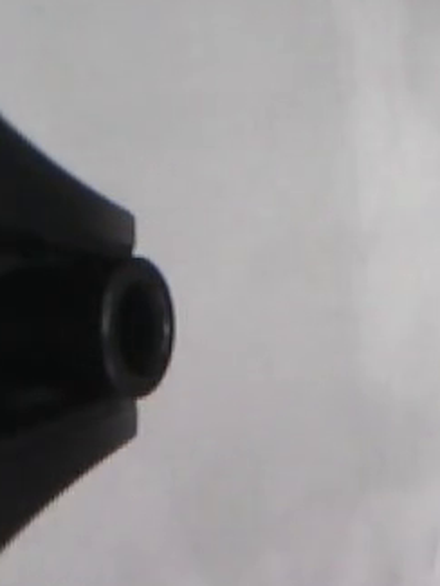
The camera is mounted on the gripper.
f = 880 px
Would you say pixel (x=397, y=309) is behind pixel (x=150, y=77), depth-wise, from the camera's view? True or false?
True

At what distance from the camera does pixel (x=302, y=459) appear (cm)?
28.5 cm

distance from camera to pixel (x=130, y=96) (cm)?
24.5 cm

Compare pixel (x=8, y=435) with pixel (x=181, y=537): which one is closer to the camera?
Pixel (x=8, y=435)

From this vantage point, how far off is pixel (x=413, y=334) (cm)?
31.4 cm

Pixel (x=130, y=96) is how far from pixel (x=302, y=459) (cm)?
12.5 cm

